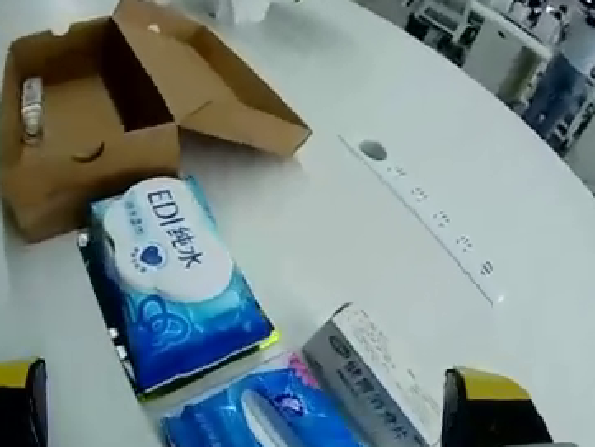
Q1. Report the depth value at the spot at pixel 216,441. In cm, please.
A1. roughly 16.3 cm

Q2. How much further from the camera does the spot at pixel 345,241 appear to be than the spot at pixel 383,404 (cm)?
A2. roughly 14.1 cm

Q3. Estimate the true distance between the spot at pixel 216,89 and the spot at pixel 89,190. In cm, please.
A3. roughly 24.3 cm

